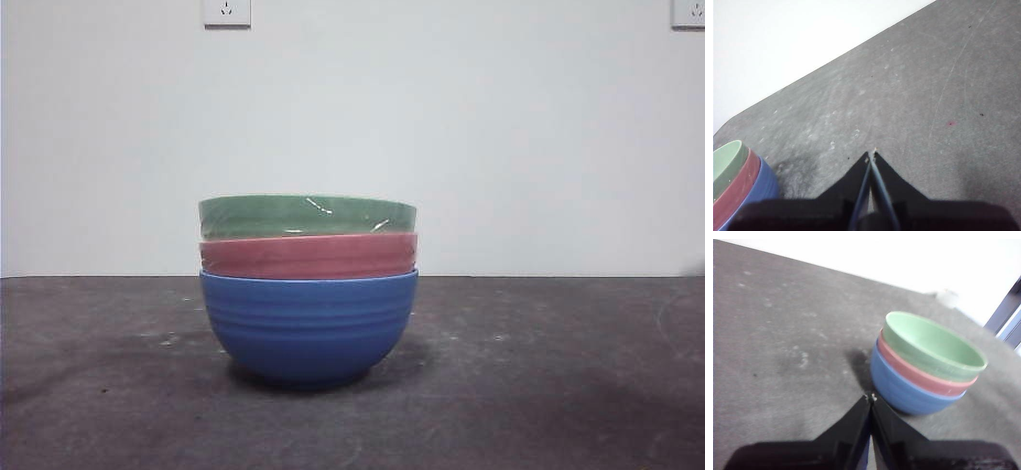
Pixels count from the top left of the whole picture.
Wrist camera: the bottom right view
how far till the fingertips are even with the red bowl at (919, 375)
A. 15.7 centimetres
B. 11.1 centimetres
B
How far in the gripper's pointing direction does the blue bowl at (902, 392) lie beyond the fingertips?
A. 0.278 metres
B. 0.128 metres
B
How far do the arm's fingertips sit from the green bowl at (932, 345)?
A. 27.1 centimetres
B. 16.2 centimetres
A
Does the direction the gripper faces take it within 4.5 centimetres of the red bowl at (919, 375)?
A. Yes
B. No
B
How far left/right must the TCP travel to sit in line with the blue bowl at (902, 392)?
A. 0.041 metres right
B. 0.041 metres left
A
